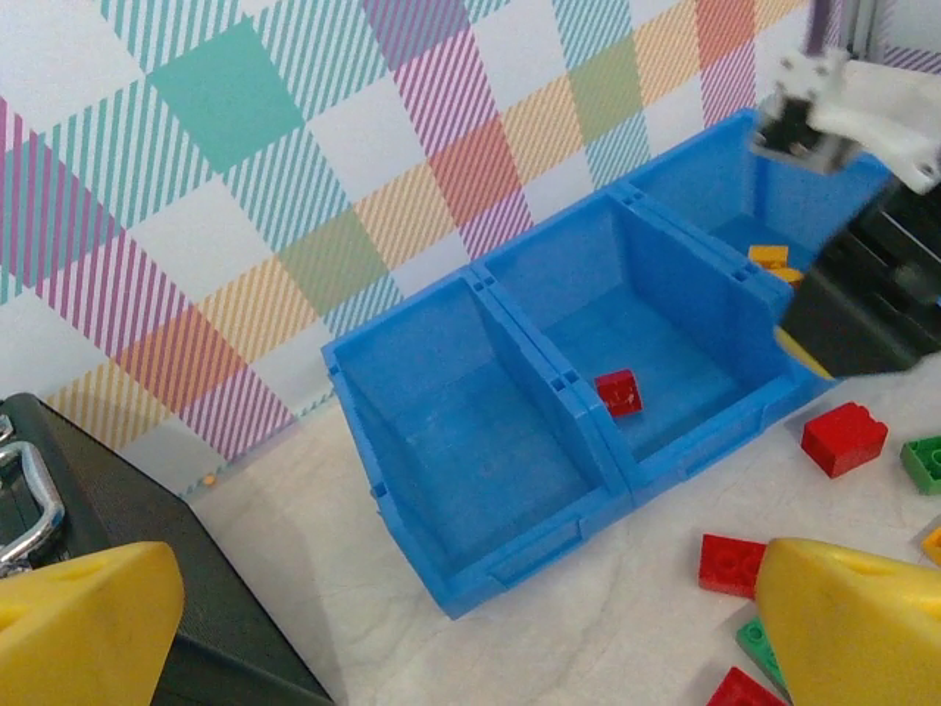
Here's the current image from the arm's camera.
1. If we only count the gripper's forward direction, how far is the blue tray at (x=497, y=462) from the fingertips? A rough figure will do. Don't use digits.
thirty-four centimetres
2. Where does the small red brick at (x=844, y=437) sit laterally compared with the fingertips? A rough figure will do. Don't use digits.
right: twenty-six centimetres
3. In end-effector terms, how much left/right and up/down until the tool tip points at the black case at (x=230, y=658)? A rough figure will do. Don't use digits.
left: thirteen centimetres, down: twenty-one centimetres
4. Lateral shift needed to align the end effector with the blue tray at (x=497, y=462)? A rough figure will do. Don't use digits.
right: three centimetres
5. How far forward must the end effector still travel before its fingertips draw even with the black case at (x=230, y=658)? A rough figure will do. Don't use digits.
fourteen centimetres
